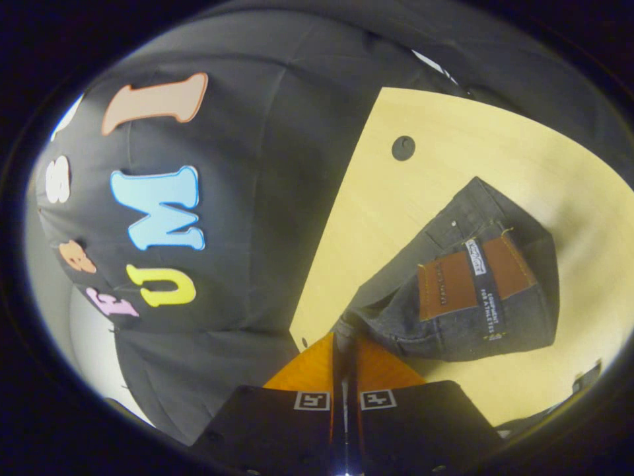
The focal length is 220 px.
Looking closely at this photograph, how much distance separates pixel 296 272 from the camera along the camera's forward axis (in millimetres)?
919

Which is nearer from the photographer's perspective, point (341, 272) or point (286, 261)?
point (341, 272)

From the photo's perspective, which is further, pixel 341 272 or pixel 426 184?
pixel 341 272

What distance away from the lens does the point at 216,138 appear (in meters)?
0.43

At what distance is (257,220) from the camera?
0.65 metres

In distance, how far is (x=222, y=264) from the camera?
741 mm

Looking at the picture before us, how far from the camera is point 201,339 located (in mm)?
1068

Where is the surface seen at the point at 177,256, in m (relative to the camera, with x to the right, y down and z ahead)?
(-0.512, 0.072, 0.645)

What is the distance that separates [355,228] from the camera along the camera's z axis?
1.623ft

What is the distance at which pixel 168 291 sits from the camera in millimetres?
746

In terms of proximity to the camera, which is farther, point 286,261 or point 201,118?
point 286,261

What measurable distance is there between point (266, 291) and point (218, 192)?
1.981 ft

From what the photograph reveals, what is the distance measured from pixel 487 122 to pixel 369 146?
0.28 meters

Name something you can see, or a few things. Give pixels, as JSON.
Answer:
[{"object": "dark grey jeans", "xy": [473, 311]}]

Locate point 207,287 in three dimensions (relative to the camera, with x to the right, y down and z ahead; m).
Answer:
(-0.480, 0.234, 0.807)

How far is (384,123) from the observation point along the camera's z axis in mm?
384

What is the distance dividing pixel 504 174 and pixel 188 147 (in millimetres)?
640

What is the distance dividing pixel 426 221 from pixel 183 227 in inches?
25.89
